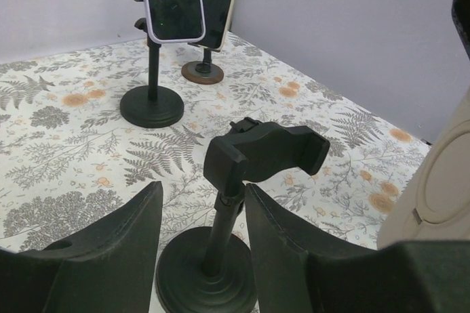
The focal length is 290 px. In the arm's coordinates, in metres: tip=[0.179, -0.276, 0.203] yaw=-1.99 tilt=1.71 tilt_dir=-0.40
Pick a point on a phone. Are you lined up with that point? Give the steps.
Phone: at (173, 4)
Where the gripper would land, going straight down: below the picture
Gap right in the picture ≈ -0.044 m
Gap up in the picture ≈ 0.295 m
Picture right, in the arm's axes = (cos(yaw), sin(yaw)) = (cos(-1.99), sin(-1.99)) = (-0.407, -0.913)
Picture up, in the arm's axes = (-sin(yaw), cos(yaw)) = (0.913, -0.407)
Move = gap right × picture right + gap up × picture up = -0.044 × (-0.407, -0.913) + 0.295 × (0.913, -0.407) = (0.287, -0.080) m
Target = tip + move = (0.179, -0.276) + (0.287, -0.080) = (0.466, -0.356) m
Length of the move = √(0.287² + (-0.080)²) = 0.298 m
Lined up (within 0.02 m)? 0.298 ≥ 0.02, so no
